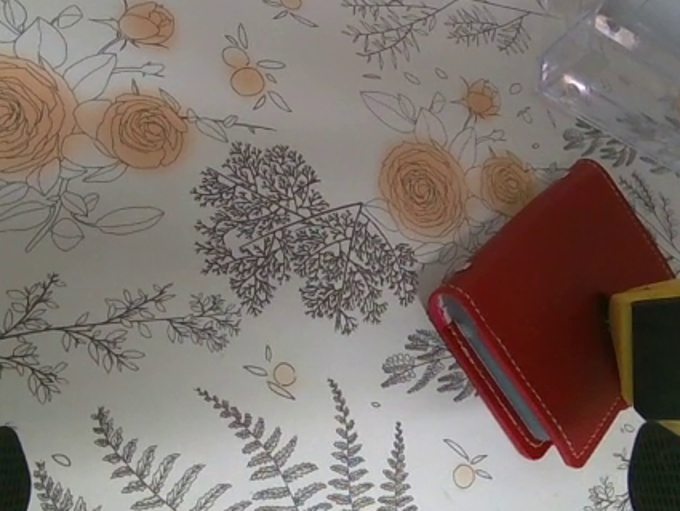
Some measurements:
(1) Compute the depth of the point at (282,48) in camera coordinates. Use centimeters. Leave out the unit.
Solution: 22.8
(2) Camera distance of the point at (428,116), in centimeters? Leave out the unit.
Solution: 25.1
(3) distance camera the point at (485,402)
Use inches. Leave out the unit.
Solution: 8.7
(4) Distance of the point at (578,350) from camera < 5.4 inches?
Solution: no
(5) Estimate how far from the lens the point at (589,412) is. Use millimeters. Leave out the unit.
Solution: 221
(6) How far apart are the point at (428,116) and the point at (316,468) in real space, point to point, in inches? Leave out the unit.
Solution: 5.5
